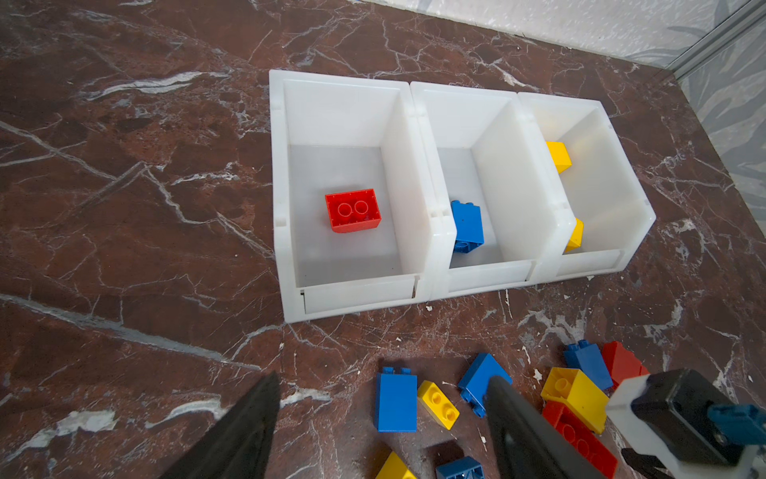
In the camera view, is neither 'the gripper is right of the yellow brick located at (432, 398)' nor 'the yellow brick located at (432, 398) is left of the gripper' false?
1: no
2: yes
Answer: 1
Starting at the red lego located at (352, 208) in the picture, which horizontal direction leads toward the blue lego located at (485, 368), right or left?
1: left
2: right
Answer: 2
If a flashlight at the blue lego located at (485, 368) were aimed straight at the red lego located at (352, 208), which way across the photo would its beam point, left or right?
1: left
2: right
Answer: 1
